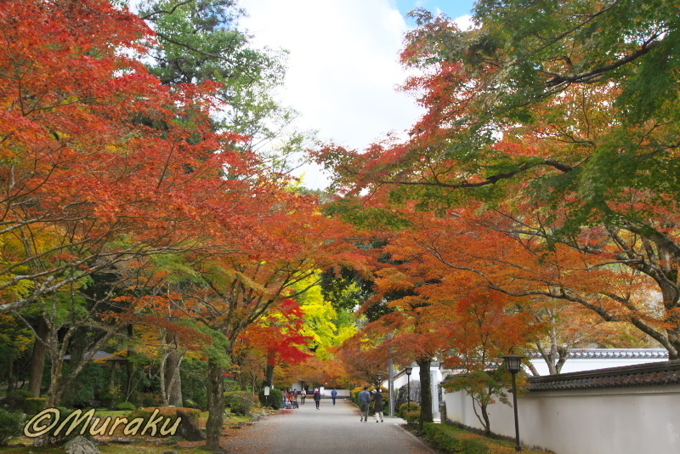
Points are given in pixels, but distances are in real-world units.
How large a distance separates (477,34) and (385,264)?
36.6 ft

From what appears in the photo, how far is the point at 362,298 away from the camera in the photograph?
23.2 meters

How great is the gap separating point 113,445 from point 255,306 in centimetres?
469

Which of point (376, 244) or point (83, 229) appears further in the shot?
point (376, 244)

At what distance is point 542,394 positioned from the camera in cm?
1252

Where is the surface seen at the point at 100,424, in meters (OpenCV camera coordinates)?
(-5.21, 4.30, 12.21)

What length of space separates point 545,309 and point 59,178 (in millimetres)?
16937

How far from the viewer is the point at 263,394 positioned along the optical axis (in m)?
37.3

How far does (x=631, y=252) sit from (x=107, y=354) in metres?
22.3

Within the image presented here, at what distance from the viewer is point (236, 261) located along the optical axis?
13734 millimetres

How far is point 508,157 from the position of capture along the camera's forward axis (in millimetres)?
8758

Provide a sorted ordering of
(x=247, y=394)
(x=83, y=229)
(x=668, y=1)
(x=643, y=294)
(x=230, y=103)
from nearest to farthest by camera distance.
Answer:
(x=668, y=1) → (x=83, y=229) → (x=643, y=294) → (x=230, y=103) → (x=247, y=394)

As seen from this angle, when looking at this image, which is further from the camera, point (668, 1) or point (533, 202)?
point (533, 202)

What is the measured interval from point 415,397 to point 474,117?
25.9 meters

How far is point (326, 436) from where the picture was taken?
60.3ft

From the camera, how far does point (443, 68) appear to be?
928cm

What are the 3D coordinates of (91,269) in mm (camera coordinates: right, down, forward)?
(-3683, 623, 8312)

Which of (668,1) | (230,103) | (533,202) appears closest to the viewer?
(668,1)

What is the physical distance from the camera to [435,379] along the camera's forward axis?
2777cm

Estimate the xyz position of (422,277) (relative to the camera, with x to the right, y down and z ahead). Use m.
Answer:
(2.55, 1.57, 17.42)

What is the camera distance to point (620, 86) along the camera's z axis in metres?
7.39

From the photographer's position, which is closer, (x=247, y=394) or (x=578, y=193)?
(x=578, y=193)

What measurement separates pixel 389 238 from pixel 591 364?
39.3 feet
